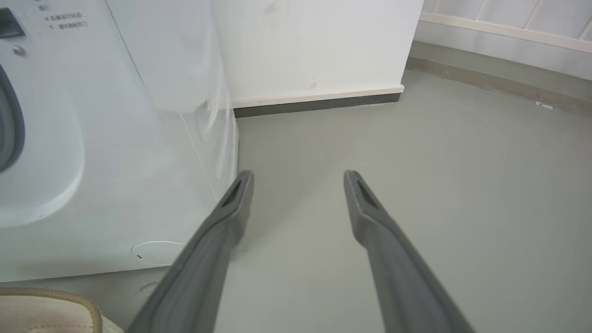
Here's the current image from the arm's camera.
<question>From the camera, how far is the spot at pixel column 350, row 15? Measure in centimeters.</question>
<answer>72.1</answer>
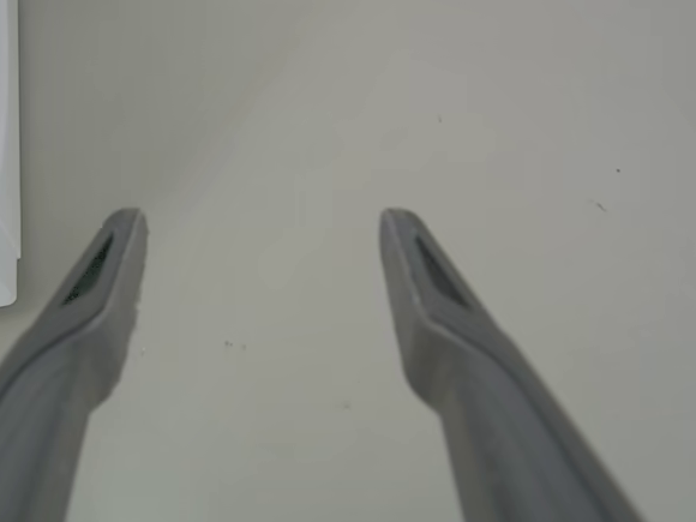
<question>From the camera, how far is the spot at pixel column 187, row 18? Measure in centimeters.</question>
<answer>67.6</answer>
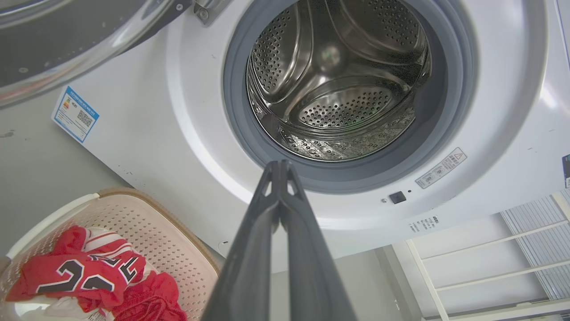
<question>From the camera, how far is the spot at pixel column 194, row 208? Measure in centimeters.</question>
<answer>48.7</answer>
